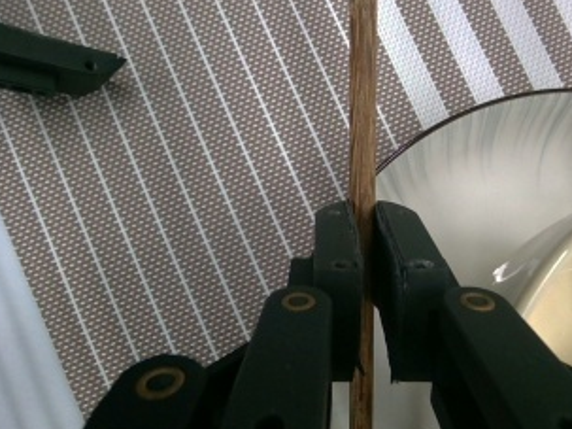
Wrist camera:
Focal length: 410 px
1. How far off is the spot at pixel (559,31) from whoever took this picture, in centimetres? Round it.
around 15 centimetres
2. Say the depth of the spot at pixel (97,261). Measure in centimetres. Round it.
around 15 centimetres
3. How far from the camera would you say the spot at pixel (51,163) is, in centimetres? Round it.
around 16 centimetres
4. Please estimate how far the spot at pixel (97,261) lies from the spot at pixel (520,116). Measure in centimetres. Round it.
around 15 centimetres
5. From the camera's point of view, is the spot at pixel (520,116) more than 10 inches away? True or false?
false
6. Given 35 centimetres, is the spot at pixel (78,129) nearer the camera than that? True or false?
true
